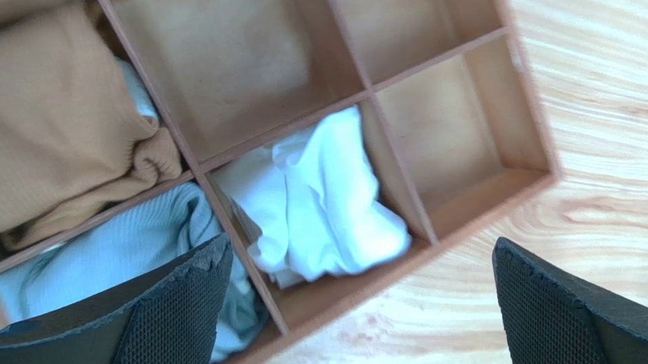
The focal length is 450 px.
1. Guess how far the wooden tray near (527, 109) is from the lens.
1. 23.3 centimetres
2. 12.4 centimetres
1. 23.3 centimetres
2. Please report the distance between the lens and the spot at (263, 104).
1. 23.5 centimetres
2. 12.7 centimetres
1. 23.5 centimetres
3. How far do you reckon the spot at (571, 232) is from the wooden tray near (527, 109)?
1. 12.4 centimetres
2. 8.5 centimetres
1. 12.4 centimetres
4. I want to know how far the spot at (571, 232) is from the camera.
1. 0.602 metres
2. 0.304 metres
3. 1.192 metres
2. 0.304 metres
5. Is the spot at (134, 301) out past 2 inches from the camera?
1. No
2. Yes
2. Yes
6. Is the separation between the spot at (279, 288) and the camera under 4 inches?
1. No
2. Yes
1. No
